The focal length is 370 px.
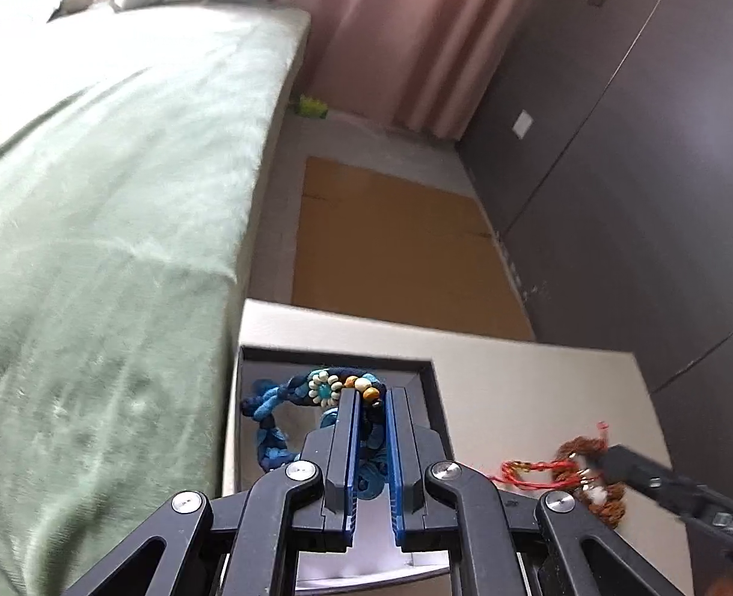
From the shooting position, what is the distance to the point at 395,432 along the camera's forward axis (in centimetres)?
10.1

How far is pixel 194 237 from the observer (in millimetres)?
274

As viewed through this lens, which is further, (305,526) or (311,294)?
(311,294)

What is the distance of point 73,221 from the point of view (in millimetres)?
237

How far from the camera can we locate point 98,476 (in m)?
0.145

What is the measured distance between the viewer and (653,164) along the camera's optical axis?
64.7cm

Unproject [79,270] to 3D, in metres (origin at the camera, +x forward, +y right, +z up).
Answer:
(0.215, -0.214, 0.021)

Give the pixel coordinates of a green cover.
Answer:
[54, 221]

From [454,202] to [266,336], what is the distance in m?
1.203

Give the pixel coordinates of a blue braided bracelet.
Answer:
[286, 403]

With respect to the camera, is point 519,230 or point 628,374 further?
point 519,230

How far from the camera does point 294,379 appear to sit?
0.502 ft

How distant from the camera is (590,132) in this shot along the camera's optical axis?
84.8 cm

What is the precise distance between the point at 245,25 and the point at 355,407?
103.8 cm

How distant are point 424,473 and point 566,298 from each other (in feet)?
3.237

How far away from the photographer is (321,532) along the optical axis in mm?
64

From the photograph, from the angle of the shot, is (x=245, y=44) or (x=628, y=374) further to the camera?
(x=245, y=44)

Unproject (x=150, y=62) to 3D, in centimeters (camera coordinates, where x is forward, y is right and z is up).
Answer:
(47.2, -38.1, 41.6)

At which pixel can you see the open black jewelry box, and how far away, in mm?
(426, 384), 195 mm

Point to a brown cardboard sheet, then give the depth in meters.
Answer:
[397, 244], 1.061 meters

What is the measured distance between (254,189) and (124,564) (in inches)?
14.25
